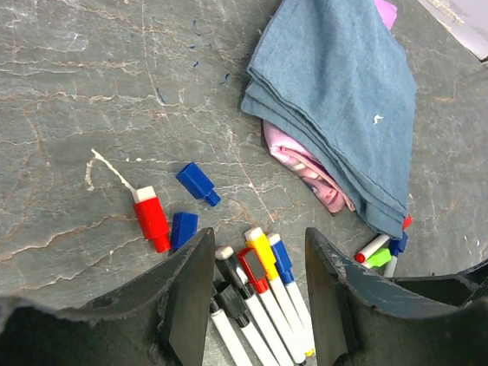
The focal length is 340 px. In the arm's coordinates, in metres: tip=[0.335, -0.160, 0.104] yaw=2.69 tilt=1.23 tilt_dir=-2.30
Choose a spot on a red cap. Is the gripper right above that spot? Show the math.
Red cap: at (250, 262)
Where the gripper would land: (172, 251)
Gap right in the picture: about 0.054 m
Gap up in the picture: about -0.006 m
Picture right, in the arm's axes = (cos(yaw), sin(yaw)) = (cos(2.69), sin(2.69)) = (-0.900, 0.436)
Picture up, in the arm's axes = (-sin(yaw), cos(yaw)) = (-0.436, -0.900)
Move = gap right * picture right + gap up * picture up = 0.054 * (-0.900, 0.436) + (-0.006) * (-0.436, -0.900) = (-0.046, 0.029) m
Goal = tip + move = (0.335, -0.160) + (-0.046, 0.029) = (0.289, -0.131) m
Distance to move = sqrt((-0.046)^2 + 0.029^2) = 0.054 m
Lined up (within 0.02 m)? 0.054 >= 0.02, so no
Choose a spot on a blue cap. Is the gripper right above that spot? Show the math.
Blue cap: at (191, 177)
Where the gripper would land: (172, 251)
Gap right in the picture: about 0.004 m
Gap up in the picture: about 0.047 m
Picture right, in the arm's axes = (cos(yaw), sin(yaw)) = (cos(2.69), sin(2.69)) = (-0.900, 0.436)
Picture up, in the arm's axes = (-sin(yaw), cos(yaw)) = (-0.436, -0.900)
Move = gap right * picture right + gap up * picture up = 0.004 * (-0.900, 0.436) + 0.047 * (-0.436, -0.900) = (-0.024, -0.041) m
Goal = tip + move = (0.335, -0.160) + (-0.024, -0.041) = (0.311, -0.201) m
Distance to move = sqrt((-0.024)^2 + (-0.041)^2) = 0.048 m
Lined up (within 0.02 m)? 0.048 >= 0.02, so no
